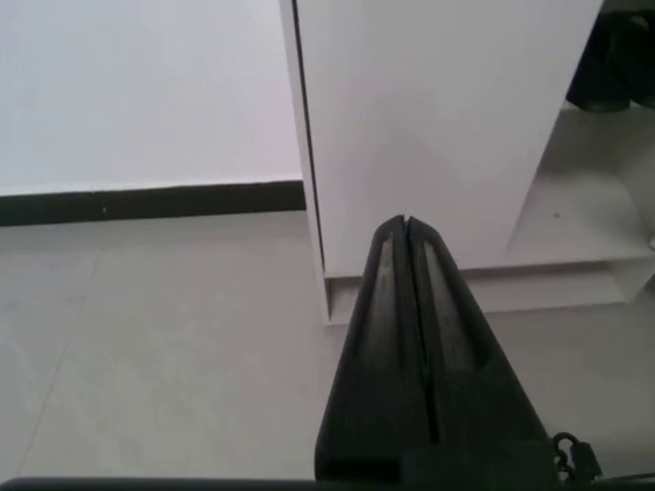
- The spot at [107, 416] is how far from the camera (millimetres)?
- 576 mm
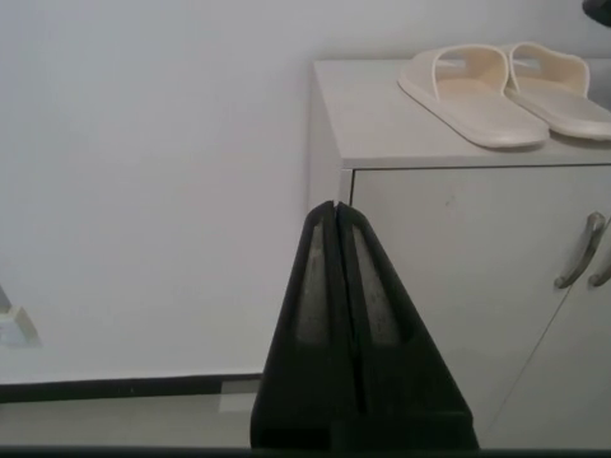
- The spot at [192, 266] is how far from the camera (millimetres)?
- 649 mm
